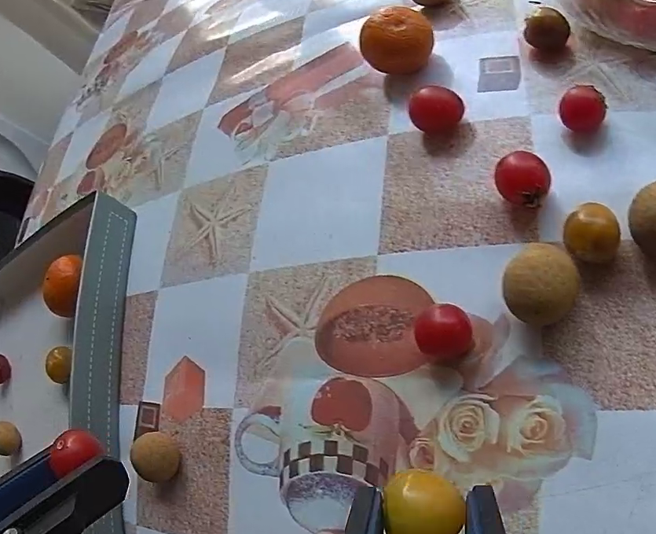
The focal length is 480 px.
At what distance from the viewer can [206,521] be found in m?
0.194

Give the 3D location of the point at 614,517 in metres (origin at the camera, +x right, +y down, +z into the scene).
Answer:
(0.092, 0.078, 0.120)

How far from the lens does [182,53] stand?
0.365m

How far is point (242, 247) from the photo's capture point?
23.9 cm

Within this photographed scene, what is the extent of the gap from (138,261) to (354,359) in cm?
16.4

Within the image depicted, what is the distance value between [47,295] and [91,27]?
1.002 m

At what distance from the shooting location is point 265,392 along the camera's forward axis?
0.202 meters

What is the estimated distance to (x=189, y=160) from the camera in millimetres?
293

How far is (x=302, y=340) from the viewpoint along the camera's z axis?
0.202 meters

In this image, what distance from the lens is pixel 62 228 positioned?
0.305m

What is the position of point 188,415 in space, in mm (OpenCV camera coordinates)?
(-69, 67, 218)

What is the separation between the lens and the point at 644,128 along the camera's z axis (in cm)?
16.6

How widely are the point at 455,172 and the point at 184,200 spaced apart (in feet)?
0.525

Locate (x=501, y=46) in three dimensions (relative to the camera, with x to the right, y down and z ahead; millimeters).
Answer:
(80, -116, 217)

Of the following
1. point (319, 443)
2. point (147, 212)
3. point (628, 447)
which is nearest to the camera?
point (628, 447)

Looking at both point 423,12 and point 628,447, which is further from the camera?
point 423,12

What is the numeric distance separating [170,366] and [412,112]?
167mm

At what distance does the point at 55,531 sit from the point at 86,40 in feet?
3.937

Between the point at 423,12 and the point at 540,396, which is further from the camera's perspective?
the point at 423,12

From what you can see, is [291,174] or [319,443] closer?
[319,443]

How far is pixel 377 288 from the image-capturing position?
19.4 cm

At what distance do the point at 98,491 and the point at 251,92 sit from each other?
23.8 cm

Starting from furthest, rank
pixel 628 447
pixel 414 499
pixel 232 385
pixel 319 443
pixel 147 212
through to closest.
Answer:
pixel 147 212 → pixel 232 385 → pixel 319 443 → pixel 628 447 → pixel 414 499
